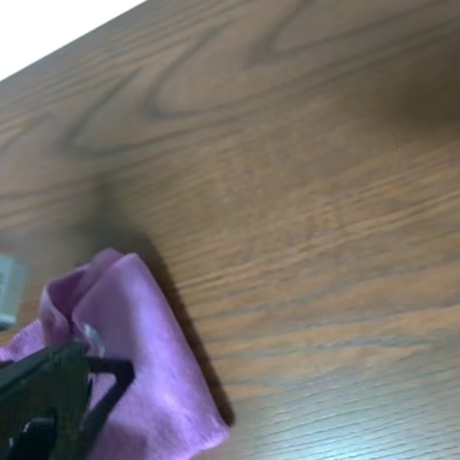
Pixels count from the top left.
Ignoring sideways offset, the cloth seen at <103, 306> is ahead of the fingertips along the approach axis by 19.3 cm.
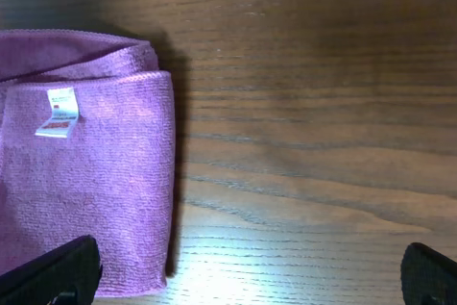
Ignoring sideways offset, the cloth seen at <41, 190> is ahead of the fingertips along the approach axis by 10.8 cm.
